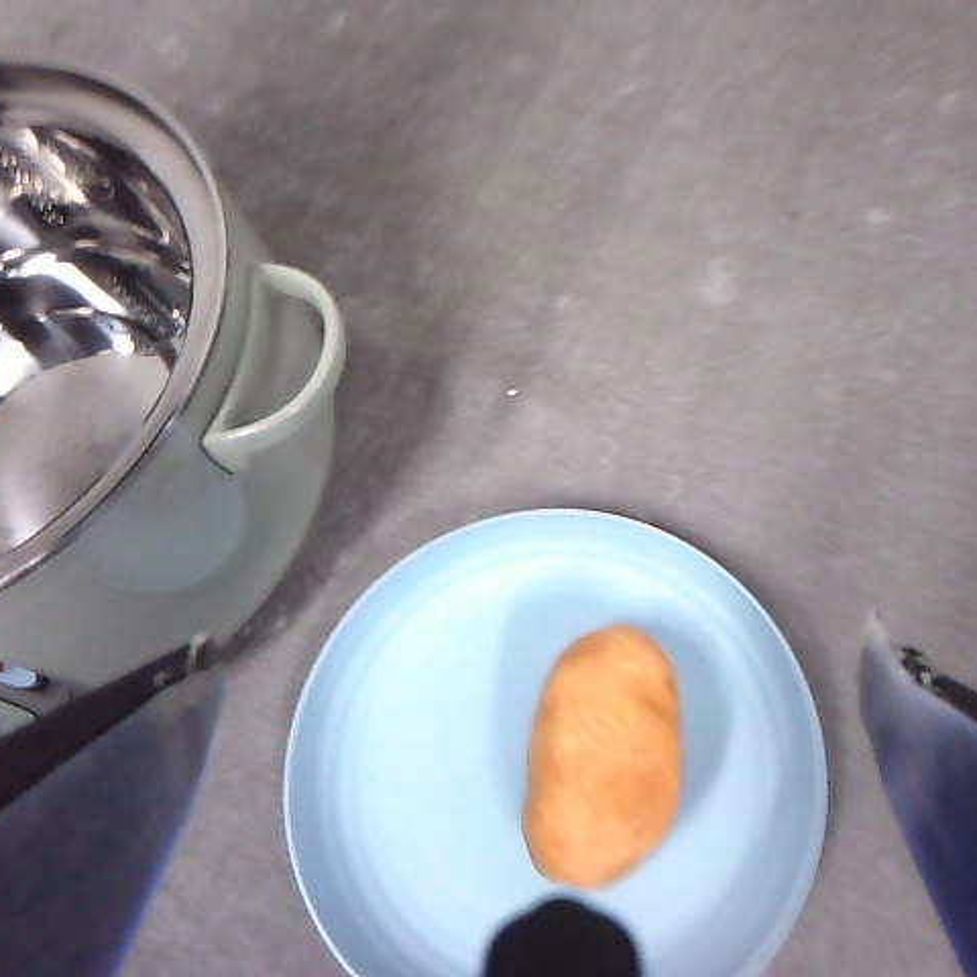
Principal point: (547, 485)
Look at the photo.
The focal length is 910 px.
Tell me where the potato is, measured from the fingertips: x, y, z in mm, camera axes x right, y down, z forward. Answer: (20, 58, 177)
